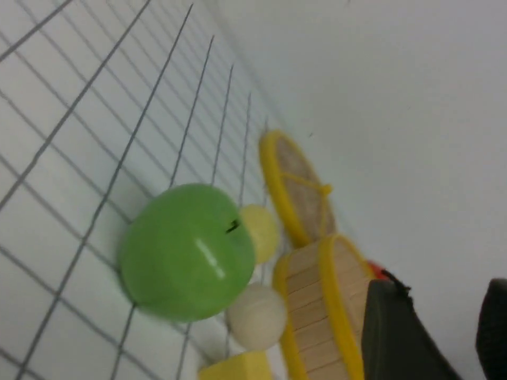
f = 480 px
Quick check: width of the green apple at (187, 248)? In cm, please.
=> The green apple at (187, 248) measures 7.8 centimeters across.
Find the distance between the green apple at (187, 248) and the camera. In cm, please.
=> The distance from the camera to the green apple at (187, 248) is 25.6 centimeters.
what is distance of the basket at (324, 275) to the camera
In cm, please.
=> The basket at (324, 275) is at a depth of 45.2 centimeters.
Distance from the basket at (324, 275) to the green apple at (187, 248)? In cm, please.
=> distance from the green apple at (187, 248) to the basket at (324, 275) is roughly 22.6 centimeters
